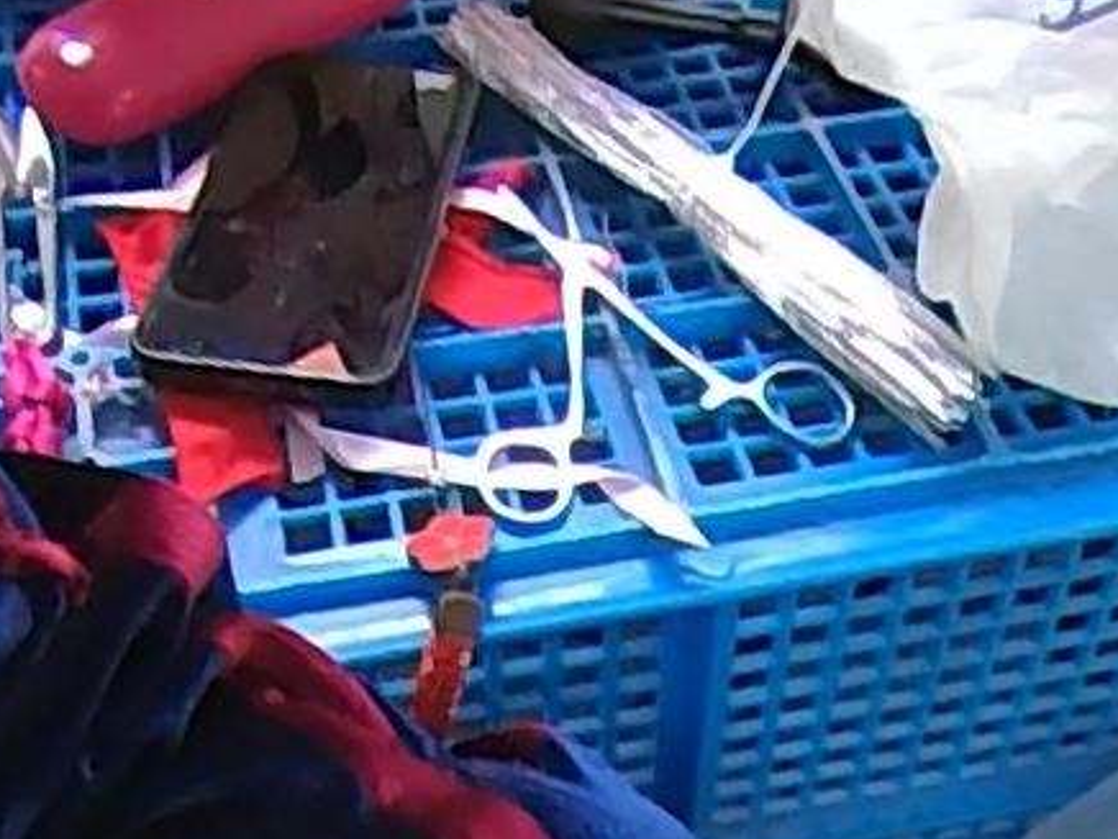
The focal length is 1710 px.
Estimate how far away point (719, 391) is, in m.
0.522
